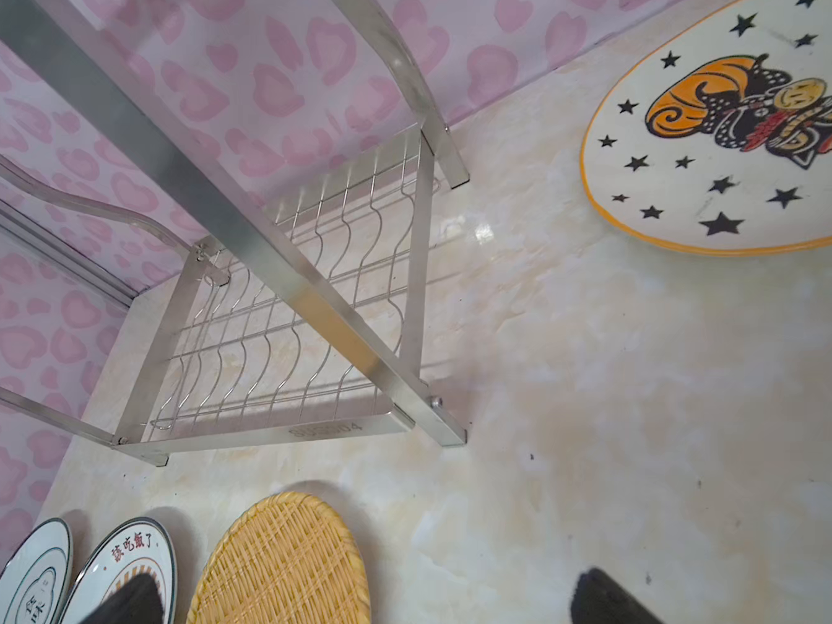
1. Relative to the white orange-sunburst plate seen at column 827, row 138, is the yellow woven plate seen at column 278, row 618 up or down in the image?
Down.
2. Without moving the gripper, would the yellow woven plate seen at column 278, row 618 need to be moved left to get in line with it? Reply YES or NO.
NO.
3. Which sideways direction, as seen in the image, moves the gripper away from the white orange-sunburst plate seen at column 827, row 138?
Left.
4. Seen from the wrist camera, is moving the white orange-sunburst plate seen at column 827, row 138 toward the dish rack seen at column 283, row 355 a move to the right or to the left?
Left.
5. in terms of distance from the camera, is the white orange-sunburst plate seen at column 827, row 138 farther or closer than the dish rack seen at column 283, row 355?
Closer.
6. Does the yellow woven plate seen at column 278, row 618 have to move farther from or closer to the camera to get to the dish rack seen at column 283, row 355?
Farther.
7. With the yellow woven plate seen at column 278, row 618 as the fixed target, is the dish rack seen at column 283, row 355 moved down or up in the image?
Down.
